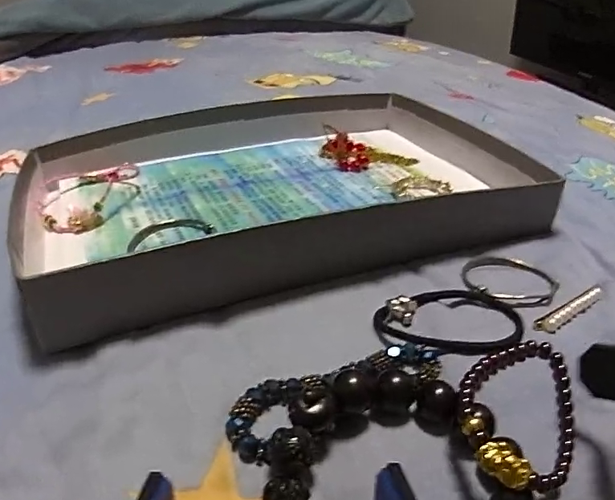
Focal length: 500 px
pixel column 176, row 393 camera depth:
15.9 cm
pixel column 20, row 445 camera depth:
13.3 cm
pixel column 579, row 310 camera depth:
20.5 cm
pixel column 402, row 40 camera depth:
114.9 cm
